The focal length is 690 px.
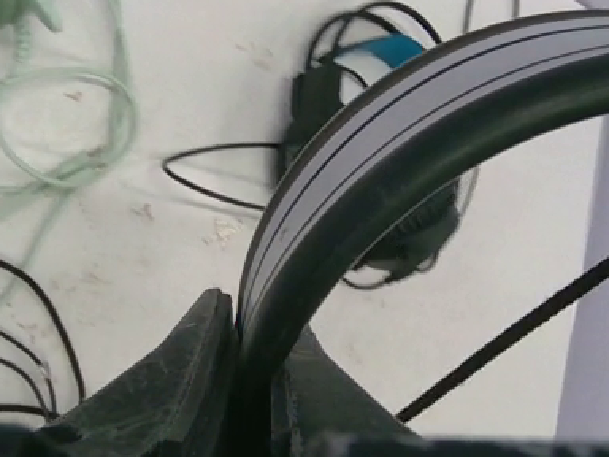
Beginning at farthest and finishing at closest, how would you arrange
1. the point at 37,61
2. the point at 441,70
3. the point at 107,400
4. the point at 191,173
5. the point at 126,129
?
1. the point at 191,173
2. the point at 126,129
3. the point at 37,61
4. the point at 441,70
5. the point at 107,400

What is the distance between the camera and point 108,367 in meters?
0.49

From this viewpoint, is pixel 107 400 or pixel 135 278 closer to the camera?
pixel 107 400

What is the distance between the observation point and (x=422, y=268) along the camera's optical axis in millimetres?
682

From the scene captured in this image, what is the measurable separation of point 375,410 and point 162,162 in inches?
17.36

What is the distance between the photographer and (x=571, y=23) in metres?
0.11

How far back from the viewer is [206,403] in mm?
86

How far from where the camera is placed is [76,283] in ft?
1.55

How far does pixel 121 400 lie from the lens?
0.280ft

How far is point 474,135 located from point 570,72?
15mm

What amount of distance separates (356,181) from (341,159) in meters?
0.01

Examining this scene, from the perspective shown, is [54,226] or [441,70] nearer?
[441,70]

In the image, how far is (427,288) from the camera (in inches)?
27.16

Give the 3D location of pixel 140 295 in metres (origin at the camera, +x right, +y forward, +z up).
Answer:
(-0.121, 0.501, -0.050)

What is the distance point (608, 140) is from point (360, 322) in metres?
0.50

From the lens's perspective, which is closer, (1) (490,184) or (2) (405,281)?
(2) (405,281)

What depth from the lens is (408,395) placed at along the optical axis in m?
0.68

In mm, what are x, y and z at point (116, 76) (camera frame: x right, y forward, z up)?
(-133, 479, 107)

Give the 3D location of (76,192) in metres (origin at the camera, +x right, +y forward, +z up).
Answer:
(-0.157, 0.468, 0.025)

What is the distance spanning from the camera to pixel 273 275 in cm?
10.3

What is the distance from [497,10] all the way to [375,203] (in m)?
0.70

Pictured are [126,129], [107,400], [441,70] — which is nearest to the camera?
[107,400]

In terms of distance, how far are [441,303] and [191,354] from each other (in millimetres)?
625
